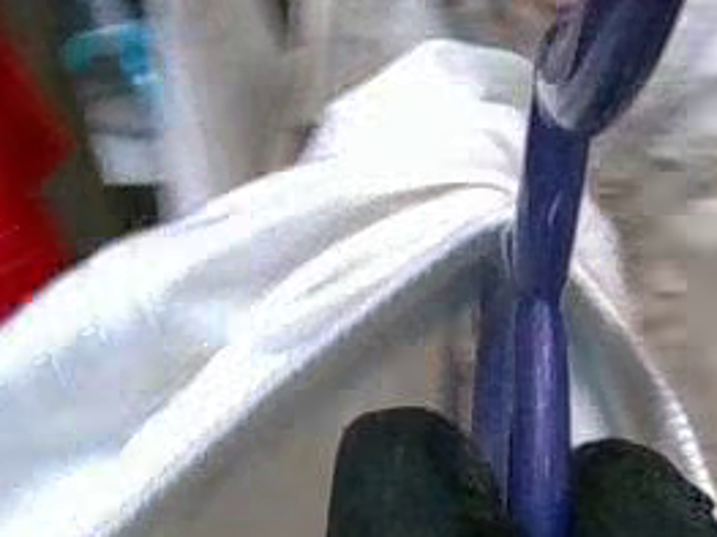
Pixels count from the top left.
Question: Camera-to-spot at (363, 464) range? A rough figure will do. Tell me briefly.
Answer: About 8 cm from the camera.

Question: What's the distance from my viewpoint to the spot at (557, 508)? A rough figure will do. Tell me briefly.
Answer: 8 cm.

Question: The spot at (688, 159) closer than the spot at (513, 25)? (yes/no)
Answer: yes

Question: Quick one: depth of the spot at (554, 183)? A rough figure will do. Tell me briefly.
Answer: 8 cm or so.

